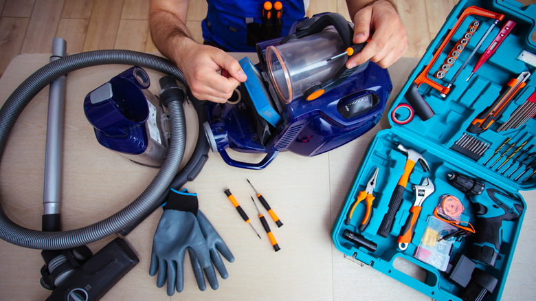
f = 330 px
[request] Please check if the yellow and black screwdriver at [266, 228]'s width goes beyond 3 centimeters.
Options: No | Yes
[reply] No
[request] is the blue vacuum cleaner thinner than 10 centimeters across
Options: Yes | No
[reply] No
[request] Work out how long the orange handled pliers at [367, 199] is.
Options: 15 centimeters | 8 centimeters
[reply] 15 centimeters
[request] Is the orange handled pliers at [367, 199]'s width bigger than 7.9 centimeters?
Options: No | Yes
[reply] No
